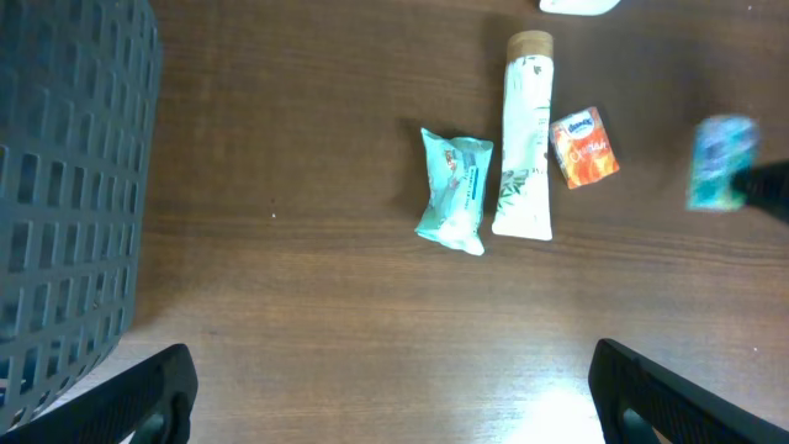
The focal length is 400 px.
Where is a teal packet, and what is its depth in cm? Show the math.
Location: (459, 156)
Edges: (448, 247), (457, 138)
Span in the image = √((457 − 448)² + (247 − 138)²) = 109 px
Real span ≈ 11.2 cm
Depth = focal length × real span / span in the image = 400 × 11.2 / 109 = 41.1 cm
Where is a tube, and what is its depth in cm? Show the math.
Location: (522, 221)
Edges: (522, 237), (523, 32)
Span in the image = √((523 − 522)² + (237 − 32)²) = 205 px
Real span ≈ 21.1 cm
Depth = focal length × real span / span in the image = 400 × 21.1 / 205 = 41.2 cm
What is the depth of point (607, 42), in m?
0.47
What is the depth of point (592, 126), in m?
0.43
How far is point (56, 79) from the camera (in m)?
0.22
